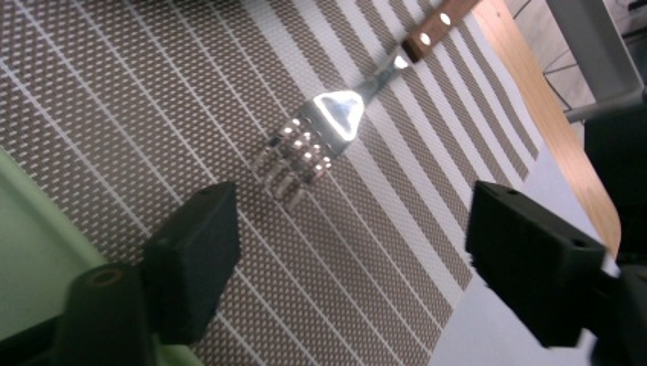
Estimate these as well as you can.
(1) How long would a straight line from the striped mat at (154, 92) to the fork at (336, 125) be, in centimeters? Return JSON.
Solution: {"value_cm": 6.4}
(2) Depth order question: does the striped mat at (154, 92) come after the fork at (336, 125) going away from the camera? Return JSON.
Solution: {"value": false}
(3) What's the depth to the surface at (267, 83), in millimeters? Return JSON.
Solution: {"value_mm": 118}
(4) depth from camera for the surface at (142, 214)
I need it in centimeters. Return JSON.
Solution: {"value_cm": 9.1}
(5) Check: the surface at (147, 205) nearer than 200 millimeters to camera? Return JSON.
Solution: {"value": true}
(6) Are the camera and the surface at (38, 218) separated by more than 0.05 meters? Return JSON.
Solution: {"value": true}
